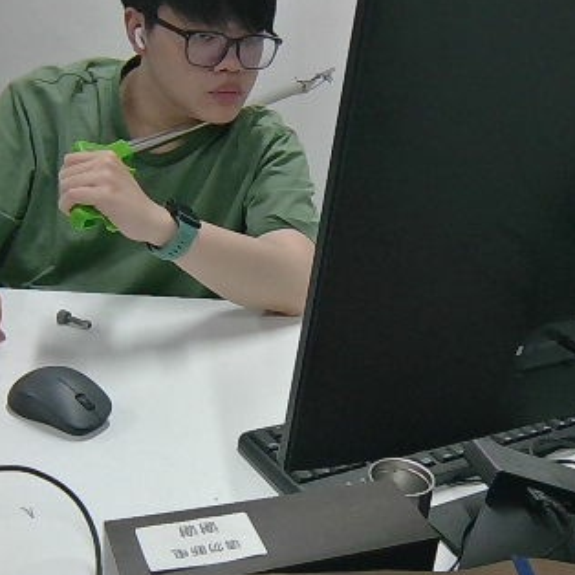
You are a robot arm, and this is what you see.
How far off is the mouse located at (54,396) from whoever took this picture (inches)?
31.8 inches.
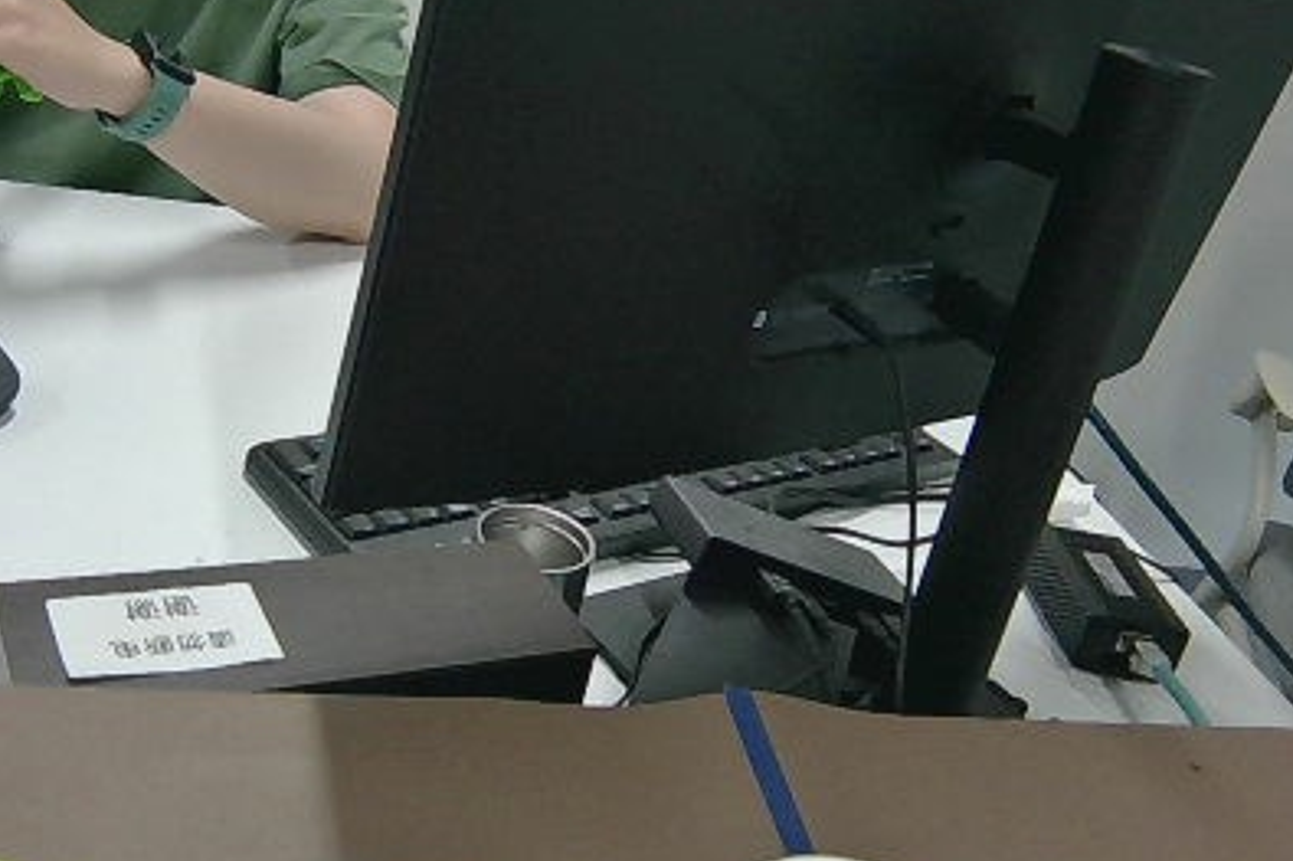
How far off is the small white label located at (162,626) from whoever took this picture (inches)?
22.6 inches.
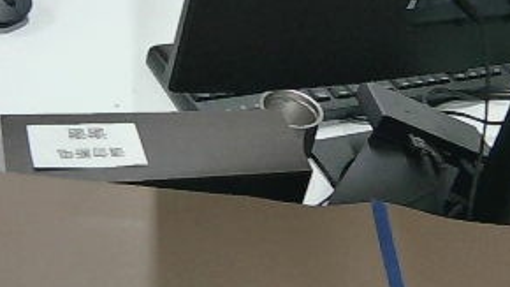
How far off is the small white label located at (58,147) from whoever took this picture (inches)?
23.0 inches.
